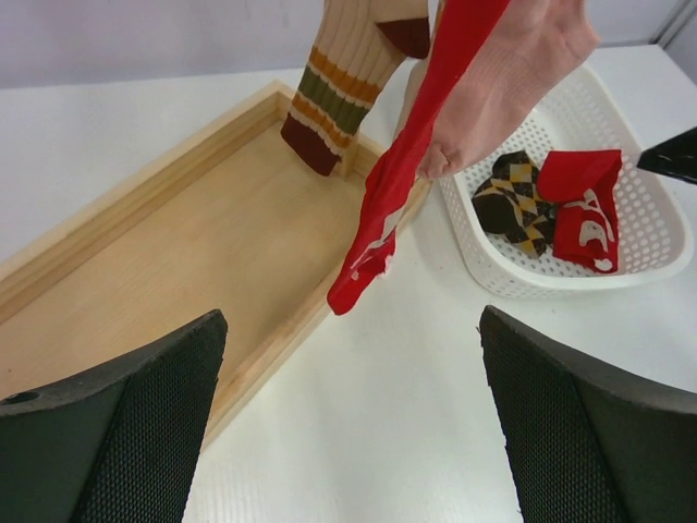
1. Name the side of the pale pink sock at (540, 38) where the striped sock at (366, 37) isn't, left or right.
right
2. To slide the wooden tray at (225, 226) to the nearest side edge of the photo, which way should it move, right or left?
left
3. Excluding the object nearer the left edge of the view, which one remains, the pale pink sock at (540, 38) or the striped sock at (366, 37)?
the pale pink sock
